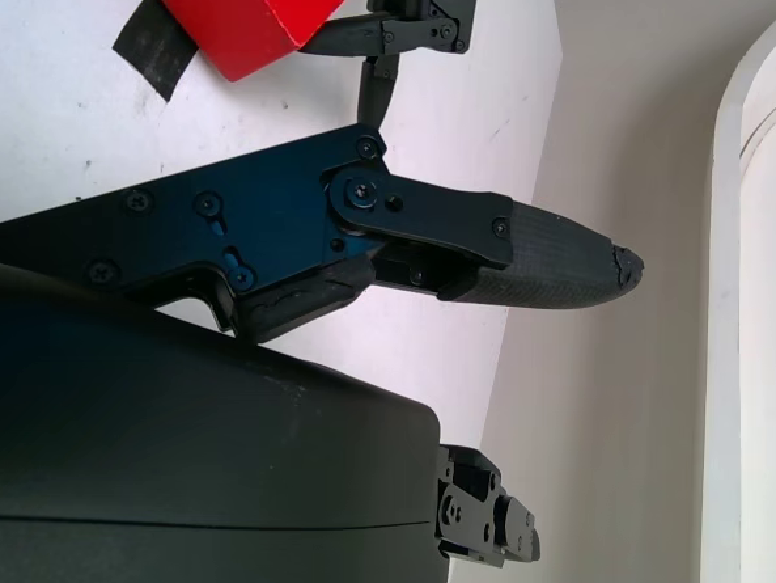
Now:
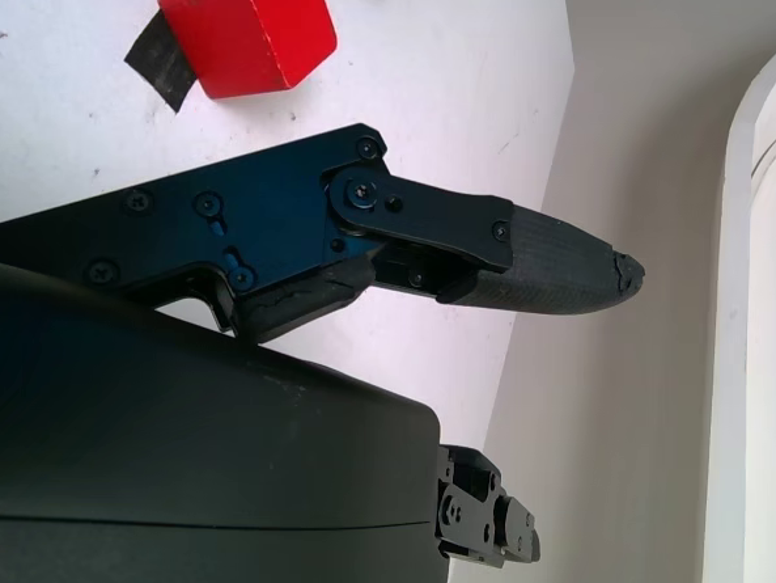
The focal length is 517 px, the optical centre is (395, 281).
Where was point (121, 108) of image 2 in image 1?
[110, 97]
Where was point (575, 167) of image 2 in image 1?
[564, 153]
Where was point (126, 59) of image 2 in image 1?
[114, 47]
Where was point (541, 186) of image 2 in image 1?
[531, 174]
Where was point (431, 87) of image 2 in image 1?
[421, 74]
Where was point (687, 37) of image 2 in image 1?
[672, 21]
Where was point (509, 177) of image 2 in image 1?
[501, 165]
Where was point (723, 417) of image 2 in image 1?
[718, 397]
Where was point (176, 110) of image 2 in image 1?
[166, 99]
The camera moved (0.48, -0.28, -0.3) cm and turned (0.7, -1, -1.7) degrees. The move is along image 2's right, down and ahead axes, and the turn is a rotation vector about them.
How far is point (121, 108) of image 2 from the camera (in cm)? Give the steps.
In image 1: (110, 97)
Lens distortion: small
Without the rotation = (110, 97) rotated by (-0.7, 1, 1.7) degrees = (128, 98)
Disparity in y = 98 - 108 = -10 px
Pixels from centre = 98 - 281 = -183 px
Depth = (focal length * move down - pixels from centre * move ahead) / disparity = (517 * (-0.28) - (-183) * (-0.3)) / (-10) = (-144.76 - 54.9) / (-10) = -199.66 / (-10) = 20.0 cm
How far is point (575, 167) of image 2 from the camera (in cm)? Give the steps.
In image 1: (564, 153)
Lens distortion: small
Without the rotation = (564, 153) rotated by (-0.7, 1, 1.7) degrees = (577, 164)
Disparity in y = 164 - 167 = -3 px, too small to triangulate
Estimated depth ≈ 108.5 cm
